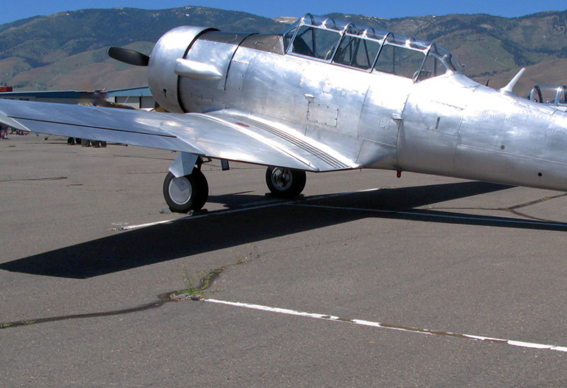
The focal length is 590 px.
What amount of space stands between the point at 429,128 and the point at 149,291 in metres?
5.02

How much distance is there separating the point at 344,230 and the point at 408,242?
1.14 metres

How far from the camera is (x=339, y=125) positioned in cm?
974

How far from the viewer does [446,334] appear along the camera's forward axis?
439 cm

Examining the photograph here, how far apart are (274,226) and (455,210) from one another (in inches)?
133

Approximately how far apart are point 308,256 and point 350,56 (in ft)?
14.3

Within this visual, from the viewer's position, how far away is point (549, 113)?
7906mm

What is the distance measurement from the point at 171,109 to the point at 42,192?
9.78ft

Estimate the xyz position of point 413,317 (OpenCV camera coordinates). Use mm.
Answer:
(1057, 997, 4788)

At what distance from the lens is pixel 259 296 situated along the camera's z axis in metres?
5.39

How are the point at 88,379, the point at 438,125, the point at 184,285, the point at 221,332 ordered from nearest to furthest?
1. the point at 88,379
2. the point at 221,332
3. the point at 184,285
4. the point at 438,125

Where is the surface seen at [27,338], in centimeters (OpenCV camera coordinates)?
(-182, 102, 446)

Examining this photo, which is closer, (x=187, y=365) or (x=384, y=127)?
(x=187, y=365)

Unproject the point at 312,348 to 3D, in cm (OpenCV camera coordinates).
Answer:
(21, 106, 416)

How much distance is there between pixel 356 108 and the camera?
956cm

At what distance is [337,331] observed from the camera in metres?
4.47

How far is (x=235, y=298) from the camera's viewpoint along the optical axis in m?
5.35

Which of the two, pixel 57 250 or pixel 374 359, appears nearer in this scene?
pixel 374 359

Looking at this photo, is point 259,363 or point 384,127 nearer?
point 259,363

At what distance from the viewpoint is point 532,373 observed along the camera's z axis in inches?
144

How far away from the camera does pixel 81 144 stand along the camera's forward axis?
1314 inches

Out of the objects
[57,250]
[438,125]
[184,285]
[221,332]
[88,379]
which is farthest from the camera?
[438,125]

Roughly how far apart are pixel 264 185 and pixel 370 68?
4816 millimetres
